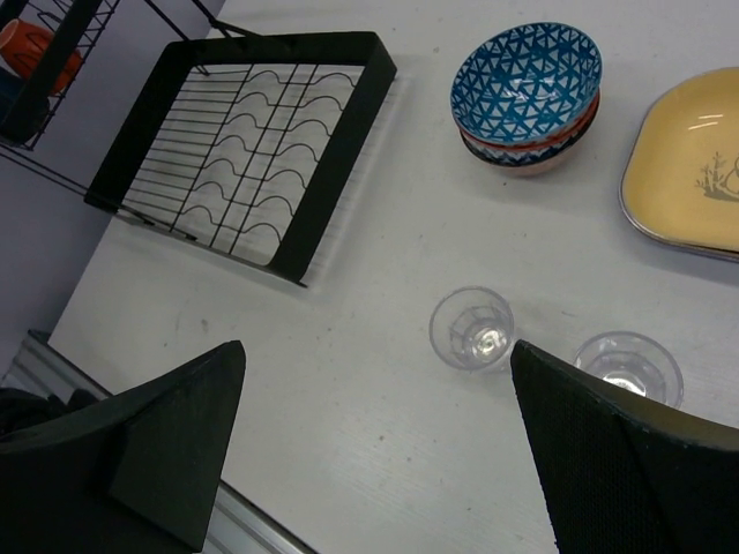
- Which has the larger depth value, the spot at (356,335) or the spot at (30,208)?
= spot at (30,208)
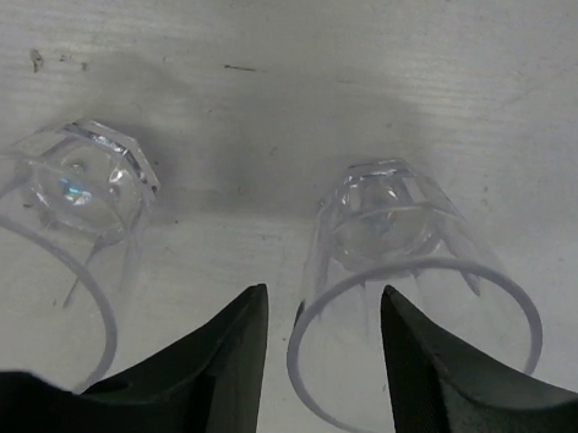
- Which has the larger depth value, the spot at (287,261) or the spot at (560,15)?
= spot at (287,261)
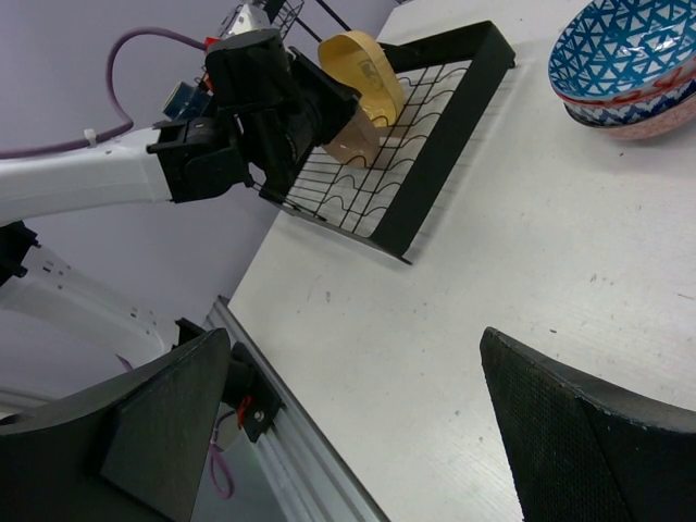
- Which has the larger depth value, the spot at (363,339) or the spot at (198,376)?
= spot at (363,339)
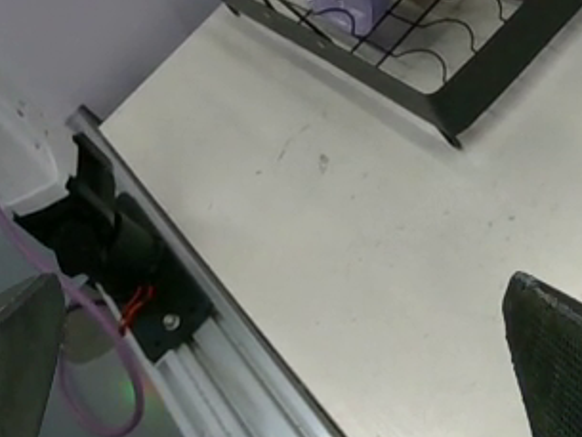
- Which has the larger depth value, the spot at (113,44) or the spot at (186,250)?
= spot at (113,44)
